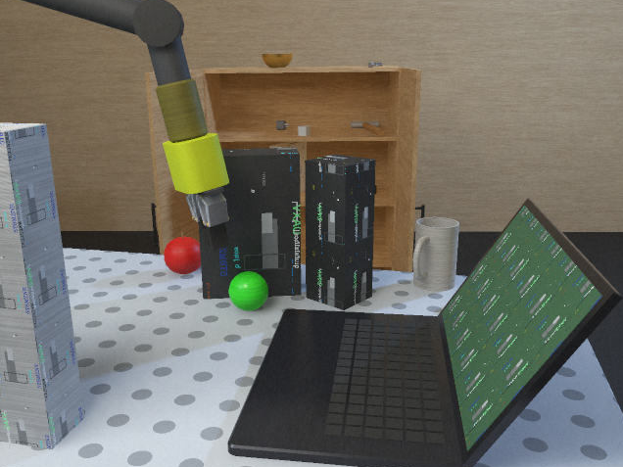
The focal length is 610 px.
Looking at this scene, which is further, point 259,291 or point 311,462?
point 259,291

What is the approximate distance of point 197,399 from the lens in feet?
2.136

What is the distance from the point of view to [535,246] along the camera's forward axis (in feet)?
2.164

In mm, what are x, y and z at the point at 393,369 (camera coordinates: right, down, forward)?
(92, 154, 689)

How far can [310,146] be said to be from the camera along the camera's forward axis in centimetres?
252.9

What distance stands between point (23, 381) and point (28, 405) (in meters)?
0.025

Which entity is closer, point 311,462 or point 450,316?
point 311,462

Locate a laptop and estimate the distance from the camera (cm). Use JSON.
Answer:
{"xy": [427, 363], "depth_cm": 70.2}

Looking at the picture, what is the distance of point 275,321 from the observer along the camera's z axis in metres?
0.843

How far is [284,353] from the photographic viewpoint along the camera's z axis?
0.726 meters

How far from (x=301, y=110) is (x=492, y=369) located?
6.626 feet

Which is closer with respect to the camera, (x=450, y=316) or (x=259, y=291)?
(x=450, y=316)

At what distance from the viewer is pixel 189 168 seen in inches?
29.02

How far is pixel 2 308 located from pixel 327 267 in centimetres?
45.8

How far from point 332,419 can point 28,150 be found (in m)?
0.371

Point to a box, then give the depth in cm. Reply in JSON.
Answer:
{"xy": [258, 223], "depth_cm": 89.6}

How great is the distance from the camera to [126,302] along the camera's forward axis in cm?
91.2

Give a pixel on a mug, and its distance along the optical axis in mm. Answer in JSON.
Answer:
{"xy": [435, 254], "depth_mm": 933}

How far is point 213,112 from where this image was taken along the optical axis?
2312mm

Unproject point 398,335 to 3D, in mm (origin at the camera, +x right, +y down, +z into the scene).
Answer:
(109, 129, 772)
